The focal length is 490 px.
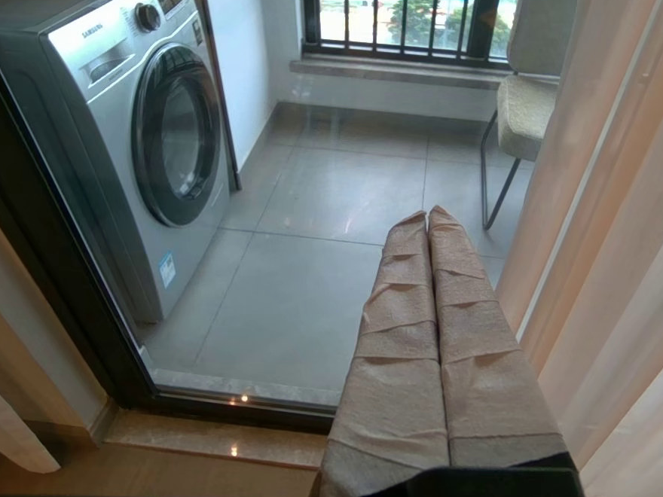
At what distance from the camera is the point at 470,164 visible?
159.0cm

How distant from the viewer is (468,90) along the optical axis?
164.3 cm

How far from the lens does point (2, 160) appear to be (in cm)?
70.5

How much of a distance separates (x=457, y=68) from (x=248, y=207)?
2.776 ft

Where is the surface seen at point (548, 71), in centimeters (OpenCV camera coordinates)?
(63.2, -51.1, 134.3)

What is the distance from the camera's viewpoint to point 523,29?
1315 millimetres

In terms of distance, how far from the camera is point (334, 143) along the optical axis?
1.73 metres

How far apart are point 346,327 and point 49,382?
62.2 centimetres

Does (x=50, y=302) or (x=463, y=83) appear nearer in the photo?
(x=50, y=302)

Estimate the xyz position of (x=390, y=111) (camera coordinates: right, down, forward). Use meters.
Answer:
(0.224, -0.496, 1.771)

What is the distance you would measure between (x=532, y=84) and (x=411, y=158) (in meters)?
0.46

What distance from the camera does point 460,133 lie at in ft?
5.57

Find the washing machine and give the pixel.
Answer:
(151, 141)

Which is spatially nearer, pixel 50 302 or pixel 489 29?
pixel 50 302

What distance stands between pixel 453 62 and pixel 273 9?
62.3 centimetres

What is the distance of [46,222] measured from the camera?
30.67 inches

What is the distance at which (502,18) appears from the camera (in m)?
1.49
